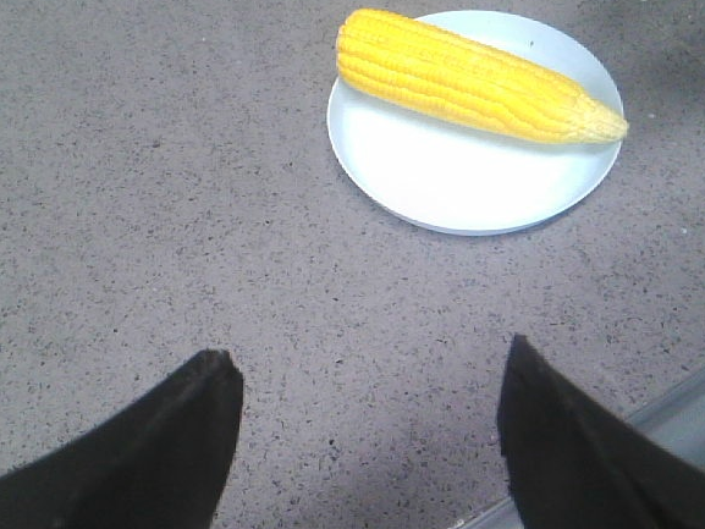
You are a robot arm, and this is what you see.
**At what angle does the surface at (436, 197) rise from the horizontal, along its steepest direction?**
roughly 7 deg

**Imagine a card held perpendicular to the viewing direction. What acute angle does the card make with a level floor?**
roughly 30 deg

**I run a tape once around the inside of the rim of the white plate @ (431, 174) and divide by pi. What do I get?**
roughly 18cm

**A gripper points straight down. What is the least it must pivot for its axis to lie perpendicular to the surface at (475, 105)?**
roughly 73 deg

